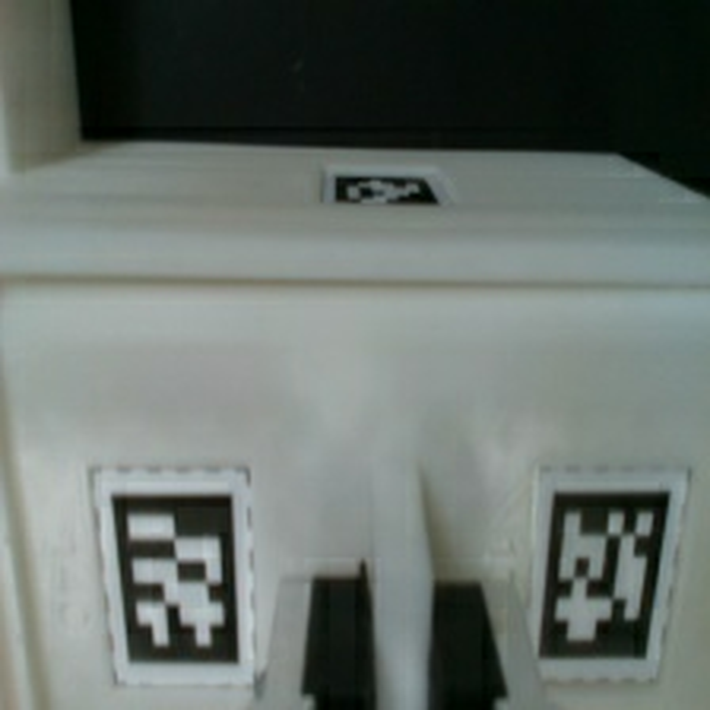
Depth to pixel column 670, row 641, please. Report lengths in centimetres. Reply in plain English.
Relative to the camera, pixel column 670, row 641 sits at a depth of 9.0 cm.
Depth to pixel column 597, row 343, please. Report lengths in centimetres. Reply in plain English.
Relative to the camera, pixel column 597, row 343 sits at a depth of 7.8 cm.
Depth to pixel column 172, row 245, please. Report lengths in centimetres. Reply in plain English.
Relative to the camera, pixel column 172, row 245 sits at a depth of 7.4 cm.
